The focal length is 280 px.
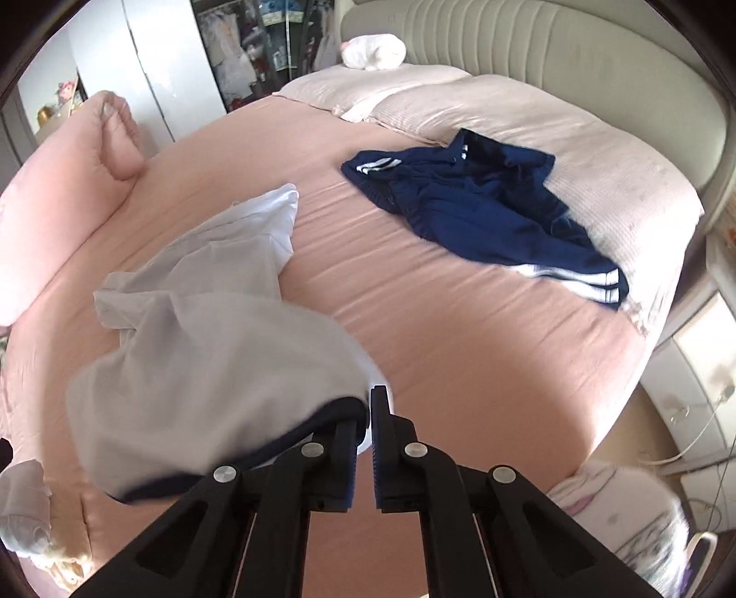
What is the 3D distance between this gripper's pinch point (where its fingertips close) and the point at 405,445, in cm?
5.4

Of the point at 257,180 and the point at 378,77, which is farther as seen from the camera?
the point at 378,77

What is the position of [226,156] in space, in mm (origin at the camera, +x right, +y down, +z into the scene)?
(-315, -360, 503)

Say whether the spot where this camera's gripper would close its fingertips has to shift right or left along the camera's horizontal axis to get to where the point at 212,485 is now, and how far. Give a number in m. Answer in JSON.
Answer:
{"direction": "left", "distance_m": 0.040}

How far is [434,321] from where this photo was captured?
22.4 centimetres

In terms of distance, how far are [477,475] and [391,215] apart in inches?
11.18

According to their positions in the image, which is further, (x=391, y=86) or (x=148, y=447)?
(x=391, y=86)

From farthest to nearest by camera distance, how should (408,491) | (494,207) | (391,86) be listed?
(391,86) > (494,207) > (408,491)

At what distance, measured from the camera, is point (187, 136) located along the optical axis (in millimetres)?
745

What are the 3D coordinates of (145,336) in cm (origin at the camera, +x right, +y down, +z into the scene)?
(-19.9, 1.6, 19.6)

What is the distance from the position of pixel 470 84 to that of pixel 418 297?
0.583 metres

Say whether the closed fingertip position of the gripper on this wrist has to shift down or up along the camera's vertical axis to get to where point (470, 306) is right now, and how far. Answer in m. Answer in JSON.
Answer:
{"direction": "up", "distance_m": 0.046}

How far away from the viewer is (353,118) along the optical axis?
500mm

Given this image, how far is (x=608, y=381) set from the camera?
0.171m

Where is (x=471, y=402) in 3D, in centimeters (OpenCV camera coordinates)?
(7.4, 6.0, 18.6)

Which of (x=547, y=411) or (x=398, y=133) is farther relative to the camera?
(x=398, y=133)

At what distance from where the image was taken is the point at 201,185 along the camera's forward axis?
17.34 inches

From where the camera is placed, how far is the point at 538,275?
9.22 inches

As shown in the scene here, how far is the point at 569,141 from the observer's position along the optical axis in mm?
282

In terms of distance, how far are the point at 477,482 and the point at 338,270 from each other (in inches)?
8.99

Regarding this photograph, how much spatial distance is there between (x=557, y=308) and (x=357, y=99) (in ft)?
1.976

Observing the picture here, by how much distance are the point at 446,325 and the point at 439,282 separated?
0.145ft

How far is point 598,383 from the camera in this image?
172 millimetres

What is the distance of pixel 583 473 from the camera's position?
138 mm

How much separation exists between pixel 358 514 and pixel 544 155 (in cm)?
42.6

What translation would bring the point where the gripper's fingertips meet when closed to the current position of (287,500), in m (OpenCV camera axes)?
(-0.019, 0.005, -0.076)

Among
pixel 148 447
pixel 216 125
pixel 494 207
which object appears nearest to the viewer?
pixel 148 447
